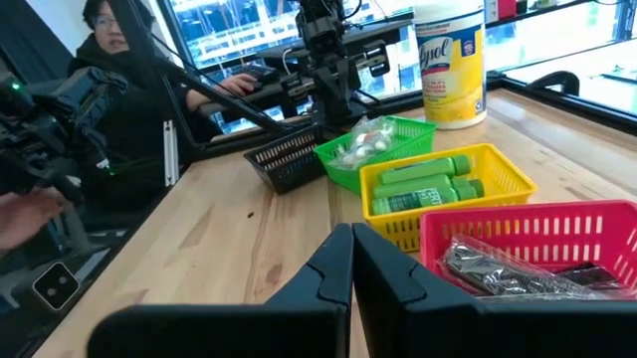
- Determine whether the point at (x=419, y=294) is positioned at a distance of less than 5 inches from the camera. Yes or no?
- yes
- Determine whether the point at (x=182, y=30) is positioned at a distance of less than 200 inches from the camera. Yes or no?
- yes
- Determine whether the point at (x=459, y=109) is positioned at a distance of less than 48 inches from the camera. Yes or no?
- yes
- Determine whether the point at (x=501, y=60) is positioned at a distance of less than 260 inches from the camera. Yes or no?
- yes
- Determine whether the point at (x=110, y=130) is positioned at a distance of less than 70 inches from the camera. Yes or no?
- yes
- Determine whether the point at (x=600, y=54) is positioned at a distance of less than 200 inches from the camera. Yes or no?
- yes
